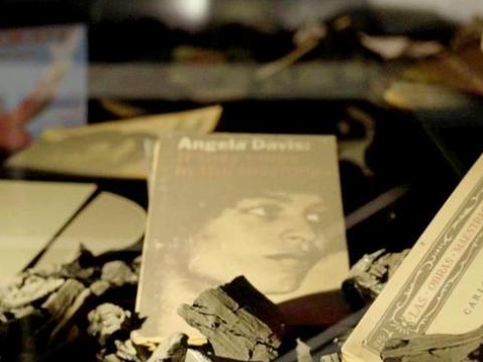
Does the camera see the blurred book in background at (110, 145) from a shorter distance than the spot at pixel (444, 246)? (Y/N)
N
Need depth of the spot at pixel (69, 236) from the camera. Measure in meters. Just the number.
0.858
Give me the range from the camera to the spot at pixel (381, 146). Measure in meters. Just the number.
0.999
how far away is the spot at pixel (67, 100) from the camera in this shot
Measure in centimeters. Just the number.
107.3
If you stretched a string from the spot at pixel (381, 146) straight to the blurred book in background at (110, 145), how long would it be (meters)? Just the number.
0.201
